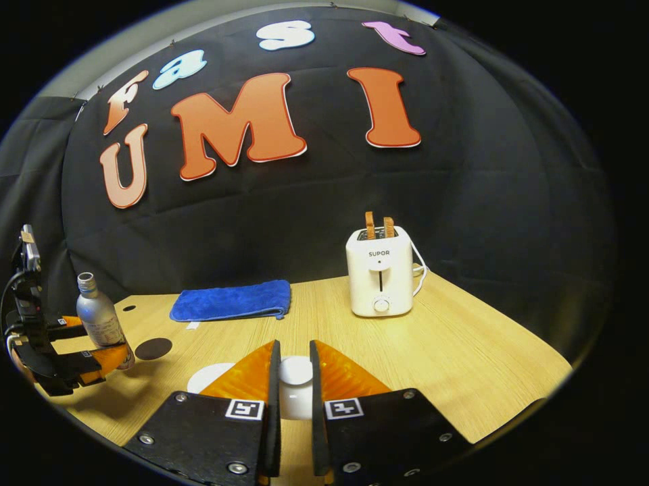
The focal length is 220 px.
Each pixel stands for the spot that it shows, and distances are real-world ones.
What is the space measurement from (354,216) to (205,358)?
0.516 meters

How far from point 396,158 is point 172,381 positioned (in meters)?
0.736

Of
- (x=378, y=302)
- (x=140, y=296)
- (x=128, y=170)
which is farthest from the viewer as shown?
(x=140, y=296)

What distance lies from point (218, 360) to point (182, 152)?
61.1cm

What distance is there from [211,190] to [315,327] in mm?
484

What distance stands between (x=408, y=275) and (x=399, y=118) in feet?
1.522

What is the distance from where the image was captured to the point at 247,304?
0.491m

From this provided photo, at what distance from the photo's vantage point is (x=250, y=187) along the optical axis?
53.3 cm

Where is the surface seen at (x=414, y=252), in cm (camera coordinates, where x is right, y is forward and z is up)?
(27.6, 61.7, -2.9)

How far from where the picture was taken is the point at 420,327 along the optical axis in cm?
32.4

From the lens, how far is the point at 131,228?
0.525 m

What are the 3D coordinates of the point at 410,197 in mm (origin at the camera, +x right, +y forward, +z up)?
(242, 561, 143)

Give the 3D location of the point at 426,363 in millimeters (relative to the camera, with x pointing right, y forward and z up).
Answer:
(151, 233, -185)

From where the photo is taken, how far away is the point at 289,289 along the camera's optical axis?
57.4cm

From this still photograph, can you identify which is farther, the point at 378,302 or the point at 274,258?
the point at 274,258

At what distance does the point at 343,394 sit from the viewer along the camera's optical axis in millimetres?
79

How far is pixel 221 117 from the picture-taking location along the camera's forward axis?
17.77 inches

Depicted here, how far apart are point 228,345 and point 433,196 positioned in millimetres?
659

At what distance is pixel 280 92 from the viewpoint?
44.1 centimetres

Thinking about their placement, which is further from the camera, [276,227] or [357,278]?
[276,227]

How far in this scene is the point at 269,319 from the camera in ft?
1.451

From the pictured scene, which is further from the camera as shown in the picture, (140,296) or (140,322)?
(140,296)

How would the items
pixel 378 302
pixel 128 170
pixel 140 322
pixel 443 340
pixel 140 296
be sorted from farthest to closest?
1. pixel 140 296
2. pixel 128 170
3. pixel 140 322
4. pixel 378 302
5. pixel 443 340
